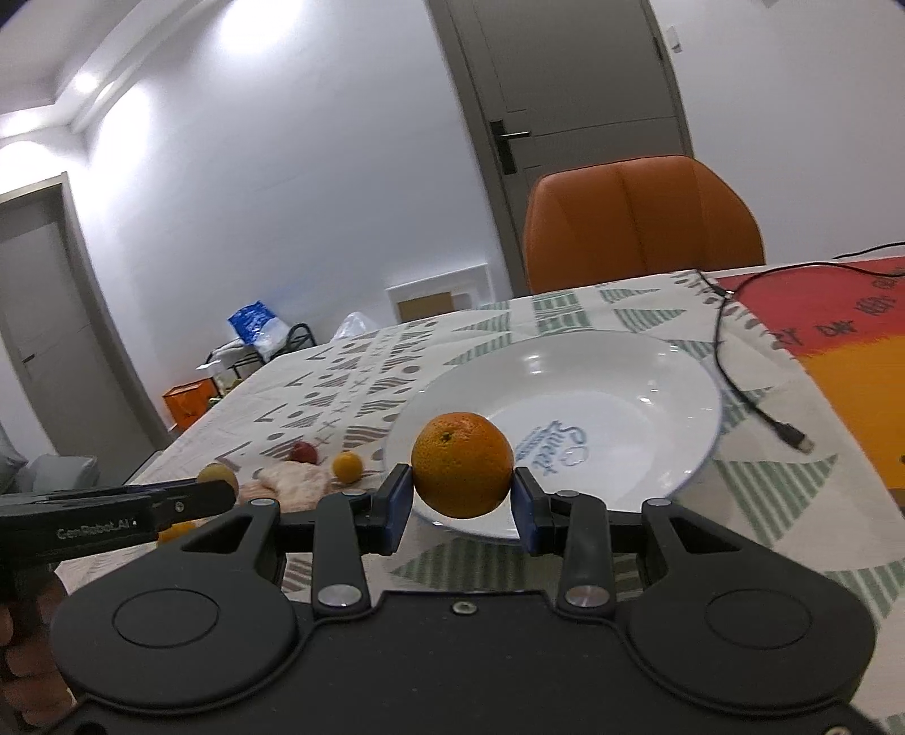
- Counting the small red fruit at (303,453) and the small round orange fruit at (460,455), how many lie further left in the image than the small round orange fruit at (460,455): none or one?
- One
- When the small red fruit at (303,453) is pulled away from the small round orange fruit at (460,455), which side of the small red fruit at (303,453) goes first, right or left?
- Left
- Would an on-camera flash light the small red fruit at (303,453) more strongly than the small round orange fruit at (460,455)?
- No
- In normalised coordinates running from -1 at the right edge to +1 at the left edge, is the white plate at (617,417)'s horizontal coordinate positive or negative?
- Negative
